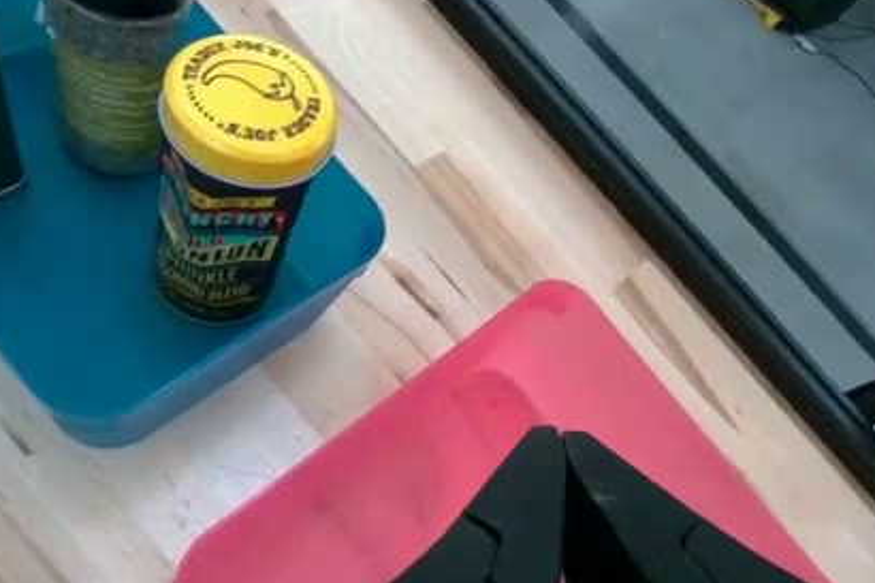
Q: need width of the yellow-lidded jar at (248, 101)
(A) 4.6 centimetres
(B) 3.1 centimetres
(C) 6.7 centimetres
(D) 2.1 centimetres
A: A
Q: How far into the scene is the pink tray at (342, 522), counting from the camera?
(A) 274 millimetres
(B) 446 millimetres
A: A
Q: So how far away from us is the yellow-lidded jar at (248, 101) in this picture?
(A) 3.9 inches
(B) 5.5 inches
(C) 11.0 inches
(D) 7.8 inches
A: D
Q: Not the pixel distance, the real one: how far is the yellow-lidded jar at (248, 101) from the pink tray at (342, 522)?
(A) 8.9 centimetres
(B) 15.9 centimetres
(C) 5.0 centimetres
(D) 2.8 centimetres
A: B
